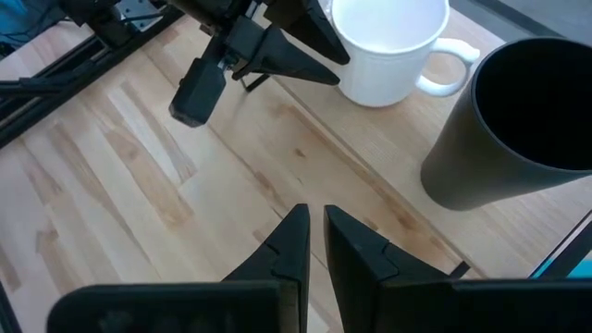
**What lateral correction lines the TCP up with the black cup @ (518, 121), in centimetres? A rough figure will do. Use a full sentence.**
Lining my fingers up with the black cup @ (518, 121) takes a sideways move of 14 cm right.

**How far should I advance the hand so its fingertips are level with the black cup @ (518, 121), in centimetres? A rough figure will do. Use a full sentence.**
The forward distance from the fingertips along the tool axis to the black cup @ (518, 121) is 11 cm.

